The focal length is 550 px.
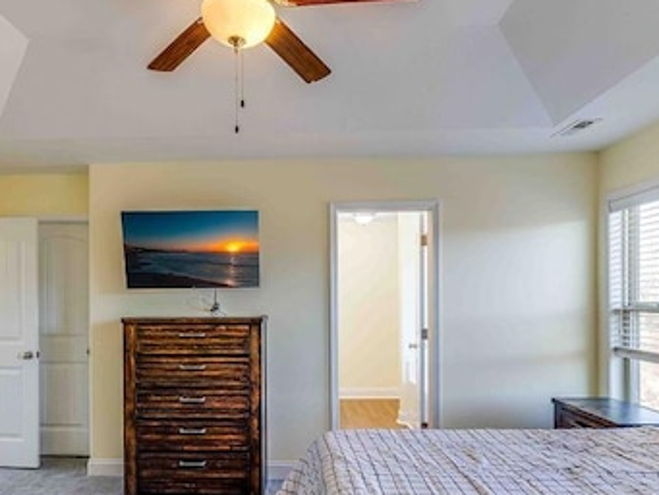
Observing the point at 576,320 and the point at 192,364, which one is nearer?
the point at 192,364

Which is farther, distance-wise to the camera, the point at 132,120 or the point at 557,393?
the point at 557,393

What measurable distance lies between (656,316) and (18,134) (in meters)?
4.31

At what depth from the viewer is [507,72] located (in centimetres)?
344

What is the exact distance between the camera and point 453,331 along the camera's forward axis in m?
4.31

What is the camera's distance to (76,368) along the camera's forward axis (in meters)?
4.59

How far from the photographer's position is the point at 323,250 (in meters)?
4.30

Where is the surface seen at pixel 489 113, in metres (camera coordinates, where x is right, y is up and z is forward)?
(0.96, 0.80, 3.65)

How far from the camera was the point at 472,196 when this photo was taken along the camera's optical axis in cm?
441

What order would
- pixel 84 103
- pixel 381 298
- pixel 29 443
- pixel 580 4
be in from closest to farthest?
pixel 580 4
pixel 84 103
pixel 29 443
pixel 381 298

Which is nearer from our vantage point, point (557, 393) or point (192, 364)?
point (192, 364)

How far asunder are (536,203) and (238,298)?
7.76ft

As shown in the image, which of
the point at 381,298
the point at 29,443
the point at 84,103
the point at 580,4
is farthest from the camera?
the point at 381,298

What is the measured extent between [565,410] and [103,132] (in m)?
3.58

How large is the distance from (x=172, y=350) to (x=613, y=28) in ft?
9.75

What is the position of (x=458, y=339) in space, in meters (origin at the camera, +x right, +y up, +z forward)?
(0.97, -0.72, 4.30)

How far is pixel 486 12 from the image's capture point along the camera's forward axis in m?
3.09

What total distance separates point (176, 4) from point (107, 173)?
1.78m

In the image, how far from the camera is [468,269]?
4362 millimetres

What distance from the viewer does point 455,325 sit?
14.2 feet

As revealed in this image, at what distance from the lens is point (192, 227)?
13.2 ft

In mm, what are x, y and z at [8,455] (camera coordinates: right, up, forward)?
(-2625, -1693, 4111)

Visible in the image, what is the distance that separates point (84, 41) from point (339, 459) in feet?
8.55
